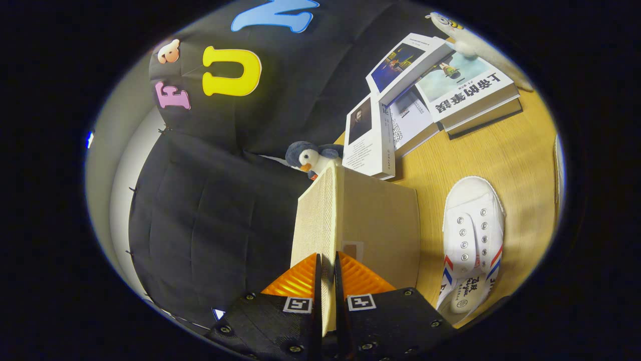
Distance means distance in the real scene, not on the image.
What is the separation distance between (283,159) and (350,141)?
797mm

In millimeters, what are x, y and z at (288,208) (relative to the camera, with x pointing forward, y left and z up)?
(1076, 248, -167)

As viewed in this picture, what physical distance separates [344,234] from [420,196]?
19.6cm

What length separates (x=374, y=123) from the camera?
13.46 inches

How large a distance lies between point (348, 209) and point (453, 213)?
143mm

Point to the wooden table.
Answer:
(501, 155)

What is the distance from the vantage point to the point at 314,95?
1.917 ft

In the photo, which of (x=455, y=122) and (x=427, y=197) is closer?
(x=455, y=122)

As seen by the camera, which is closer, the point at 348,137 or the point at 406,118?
the point at 406,118

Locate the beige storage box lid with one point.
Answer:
(320,215)

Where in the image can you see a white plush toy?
(450, 27)

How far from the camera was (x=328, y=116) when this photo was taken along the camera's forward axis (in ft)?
2.276

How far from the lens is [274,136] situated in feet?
2.932

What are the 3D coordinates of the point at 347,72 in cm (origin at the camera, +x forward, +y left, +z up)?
(45.1, -8.0, 47.0)

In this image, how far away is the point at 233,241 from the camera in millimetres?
860

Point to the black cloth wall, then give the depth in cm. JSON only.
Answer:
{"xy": [210, 210], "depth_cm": 86.5}

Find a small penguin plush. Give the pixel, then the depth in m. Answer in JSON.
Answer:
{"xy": [308, 157], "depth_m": 0.467}

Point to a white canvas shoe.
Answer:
(470, 240)

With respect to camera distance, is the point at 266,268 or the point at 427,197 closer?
the point at 427,197

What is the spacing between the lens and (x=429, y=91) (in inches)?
7.19

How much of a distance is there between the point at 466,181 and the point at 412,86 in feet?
0.741

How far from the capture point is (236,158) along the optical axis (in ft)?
3.386

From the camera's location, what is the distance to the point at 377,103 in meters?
0.348
